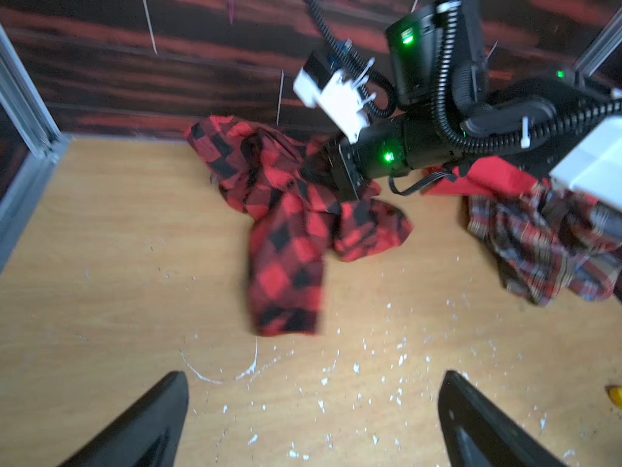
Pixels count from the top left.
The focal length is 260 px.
Operator: Find the distance between pixel x=360, y=167 and the camera.
Robot: 28.6 cm
Operator: Let me check the distance from pixel x=592, y=154 to pixel x=425, y=242.
Robot: 37.2 cm
Operator: Which has the larger distance to the camera, pixel x=425, y=242 or pixel x=30, y=279?
Robot: Pixel x=425, y=242
Operator: How far is pixel x=370, y=296 beyond pixel x=306, y=169 as seen from the camera?
Robot: 9.8 cm
Operator: Which sits closer to the camera, pixel x=432, y=341 or pixel x=592, y=154, in this frame?
Robot: Pixel x=592, y=154
Operator: What's the straight distance from pixel x=306, y=169 over to pixel x=370, y=296?
Robot: 22.9 cm
